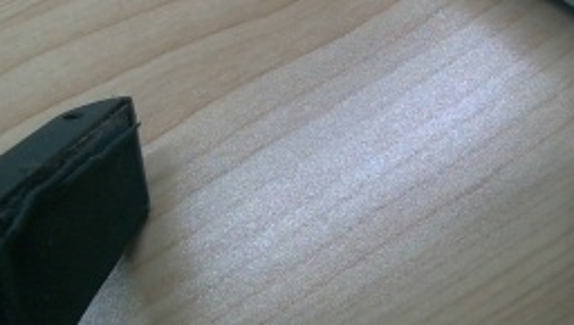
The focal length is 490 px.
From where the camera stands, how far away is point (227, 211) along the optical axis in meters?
0.101

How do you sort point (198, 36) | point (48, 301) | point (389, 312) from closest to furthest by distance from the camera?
point (48, 301) < point (389, 312) < point (198, 36)

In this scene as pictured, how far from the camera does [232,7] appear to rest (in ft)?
0.382

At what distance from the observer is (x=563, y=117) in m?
0.100

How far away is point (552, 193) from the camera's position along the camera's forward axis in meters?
0.096

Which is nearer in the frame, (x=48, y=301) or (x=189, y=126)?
(x=48, y=301)

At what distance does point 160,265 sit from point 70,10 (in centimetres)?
6.6

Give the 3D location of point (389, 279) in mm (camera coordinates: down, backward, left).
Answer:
(22, -94, -20)

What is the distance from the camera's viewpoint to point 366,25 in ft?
0.366

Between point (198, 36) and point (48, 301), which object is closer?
point (48, 301)

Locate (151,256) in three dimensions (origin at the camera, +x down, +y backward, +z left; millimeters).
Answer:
(18, -100, 26)

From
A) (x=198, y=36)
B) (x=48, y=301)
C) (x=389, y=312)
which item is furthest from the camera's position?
(x=198, y=36)

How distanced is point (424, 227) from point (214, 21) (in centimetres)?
6.7

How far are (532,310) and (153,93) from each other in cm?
9.0

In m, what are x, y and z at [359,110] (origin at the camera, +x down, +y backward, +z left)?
(-0.011, -0.105, -0.016)

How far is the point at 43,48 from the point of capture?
0.385 ft

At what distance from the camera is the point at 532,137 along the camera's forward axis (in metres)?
0.100

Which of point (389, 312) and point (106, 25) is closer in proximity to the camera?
point (389, 312)

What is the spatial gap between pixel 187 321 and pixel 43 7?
0.081 m

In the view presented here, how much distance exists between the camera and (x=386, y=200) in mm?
99

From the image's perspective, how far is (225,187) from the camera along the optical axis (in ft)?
0.338

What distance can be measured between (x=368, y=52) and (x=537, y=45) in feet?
0.131

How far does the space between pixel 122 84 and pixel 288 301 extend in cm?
6.0
